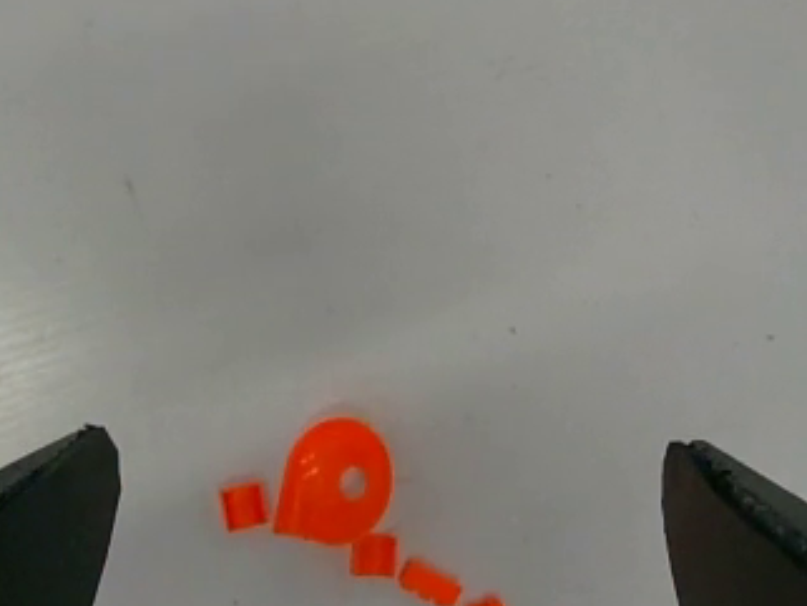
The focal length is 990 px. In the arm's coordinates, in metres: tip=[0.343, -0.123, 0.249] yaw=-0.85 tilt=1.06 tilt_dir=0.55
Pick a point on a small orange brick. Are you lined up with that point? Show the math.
Small orange brick: pixel (426, 582)
Spot straight below the gripper: (227, 472)
Error right in the image ≈ 0.080 m
Error up in the image ≈ -0.041 m
Image right, in the arm's axes = (cos(yaw), sin(yaw)) = (cos(-0.85), sin(-0.85)) = (0.660, -0.751)
Image up, in the arm's axes = (-sin(yaw), cos(yaw)) = (0.751, 0.660)
Move = error right × image right + error up × image up = 0.080 × (0.660, -0.751) + (-0.041) × (0.751, 0.660) = (0.022, -0.087) m
Goal = tip + move = (0.343, -0.123) + (0.022, -0.087) = (0.365, -0.210) m
Length of the move = √(0.022² + (-0.087)²) = 0.090 m
Lined up (within 0.02 m)? 0.090 ≥ 0.02, so no
